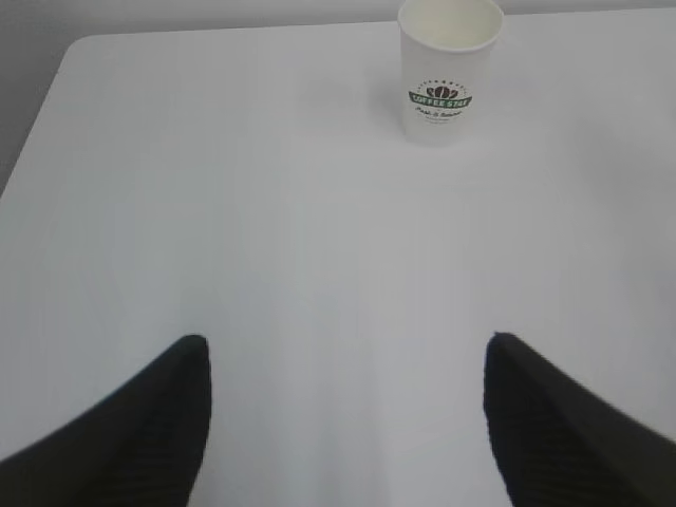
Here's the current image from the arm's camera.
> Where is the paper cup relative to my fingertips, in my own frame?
9.6 centimeters to the right, 7.2 centimeters up and 40.5 centimeters forward, gripper frame.
